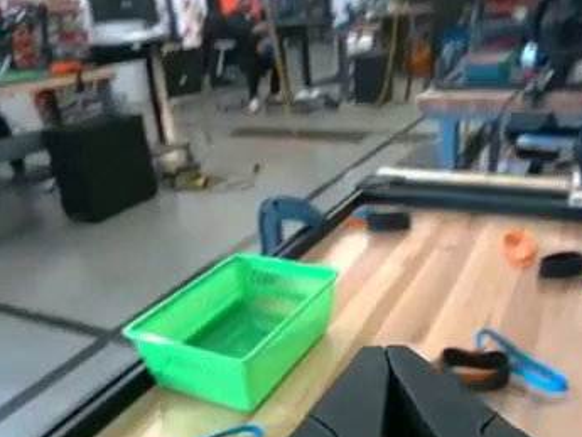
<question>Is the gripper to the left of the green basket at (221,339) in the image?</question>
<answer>No</answer>
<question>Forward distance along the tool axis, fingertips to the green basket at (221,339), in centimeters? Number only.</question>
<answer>33.8</answer>
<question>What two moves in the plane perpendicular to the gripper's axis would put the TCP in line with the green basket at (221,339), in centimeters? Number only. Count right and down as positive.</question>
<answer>-11.5, 16.0</answer>
